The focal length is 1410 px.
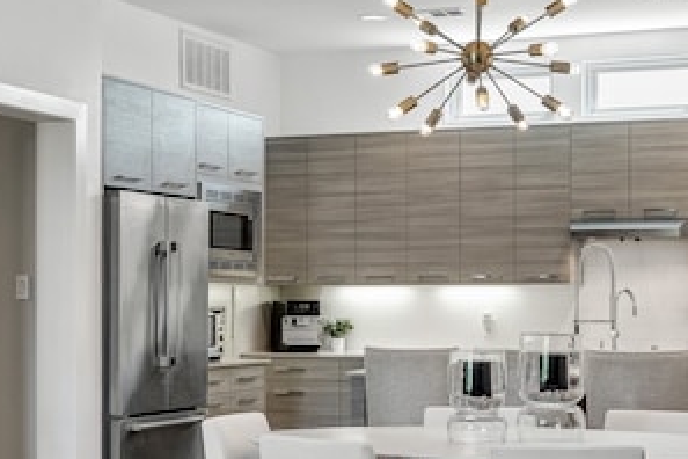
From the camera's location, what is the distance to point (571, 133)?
28.6ft

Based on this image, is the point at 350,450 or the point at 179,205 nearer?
the point at 350,450

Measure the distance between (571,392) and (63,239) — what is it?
2779mm

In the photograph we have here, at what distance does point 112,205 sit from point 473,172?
288 centimetres

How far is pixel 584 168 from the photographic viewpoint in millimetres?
8657

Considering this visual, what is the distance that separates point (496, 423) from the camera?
4.84 metres

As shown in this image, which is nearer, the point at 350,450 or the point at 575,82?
the point at 350,450

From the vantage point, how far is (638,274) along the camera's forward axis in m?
8.75

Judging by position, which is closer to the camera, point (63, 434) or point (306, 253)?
point (63, 434)

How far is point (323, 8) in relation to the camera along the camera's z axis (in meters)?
8.07

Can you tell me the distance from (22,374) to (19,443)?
1.15 feet

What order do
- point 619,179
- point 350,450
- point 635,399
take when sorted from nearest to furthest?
point 350,450, point 635,399, point 619,179

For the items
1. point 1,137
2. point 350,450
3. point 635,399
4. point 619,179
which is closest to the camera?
point 350,450

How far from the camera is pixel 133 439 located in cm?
677

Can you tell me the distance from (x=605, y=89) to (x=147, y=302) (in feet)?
11.4

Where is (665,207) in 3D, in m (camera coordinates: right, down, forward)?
(1.94, -0.13, 8.46)

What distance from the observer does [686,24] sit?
27.9 feet

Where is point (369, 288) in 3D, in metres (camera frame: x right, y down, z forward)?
(0.17, 0.40, 9.43)

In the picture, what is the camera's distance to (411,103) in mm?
5483

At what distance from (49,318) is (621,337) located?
3.83 metres

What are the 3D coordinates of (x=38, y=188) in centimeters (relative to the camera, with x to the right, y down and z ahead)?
(-142, -19, 661)

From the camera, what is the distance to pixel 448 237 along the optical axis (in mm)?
8980

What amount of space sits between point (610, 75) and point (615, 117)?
271 millimetres
